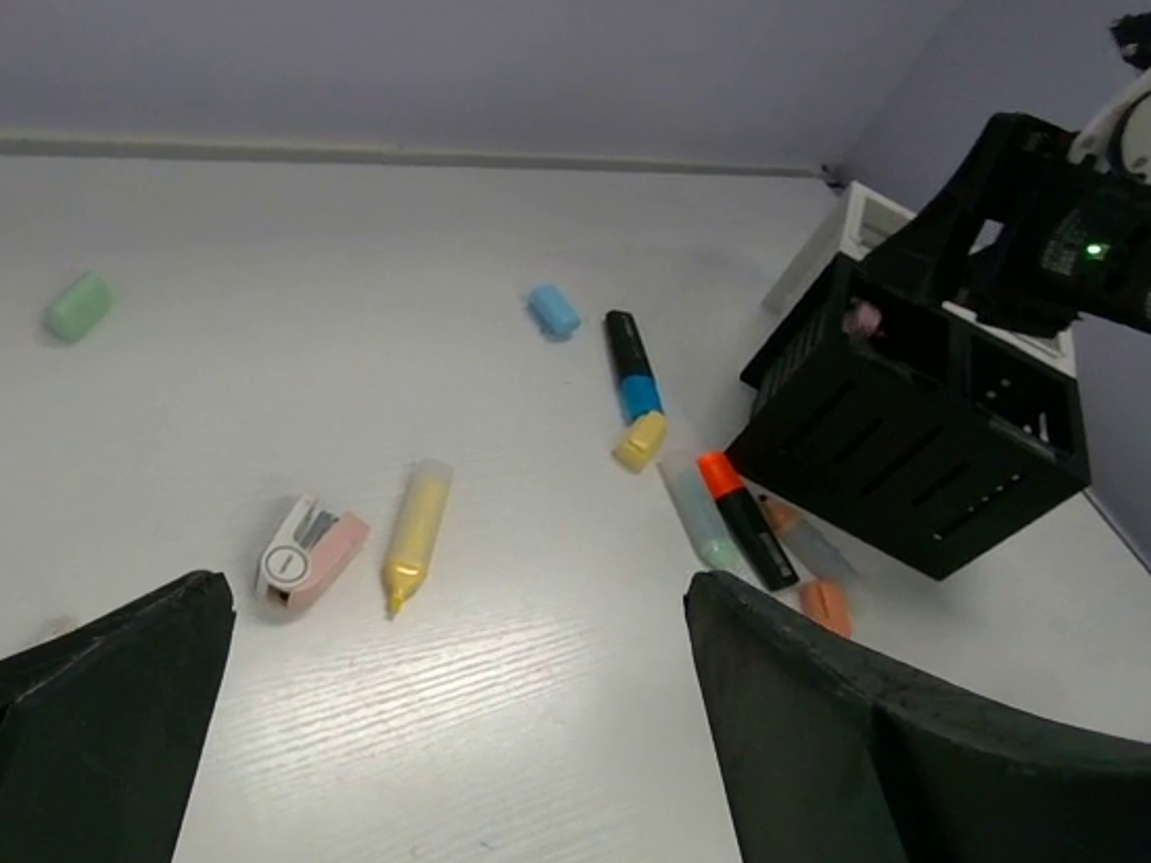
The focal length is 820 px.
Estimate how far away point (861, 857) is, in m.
0.08
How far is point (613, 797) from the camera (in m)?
0.43
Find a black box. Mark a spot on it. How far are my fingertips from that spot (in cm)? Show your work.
Where the fingertips would meet: at (455, 586), depth ≈ 14.9 cm
Black box: at (907, 427), depth ≈ 51.2 cm
Forward = object depth - fingertip depth = 51.2 - 14.9 = 36.3 cm
Right of the fingertips ≈ 27.0 cm
Down from the fingertips ≈ -6.0 cm
Total distance = √(forward² + right² + down²) = √(36.3² + 27.0² + (-6.0)²) = 45.6 cm
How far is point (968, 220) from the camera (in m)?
0.44
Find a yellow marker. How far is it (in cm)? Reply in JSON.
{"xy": [406, 567], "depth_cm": 45.2}
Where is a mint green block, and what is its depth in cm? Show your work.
Position in the image: (86, 301)
Opposite edges: (54, 333), (104, 283)
Size in the image = √((104 - 54)² + (333 - 283)²) = 71 px
Actual size ≈ 4.4 cm
Depth = focal length · actual size / size in the image = 820 · 4.4 / 71 = 50.8 cm
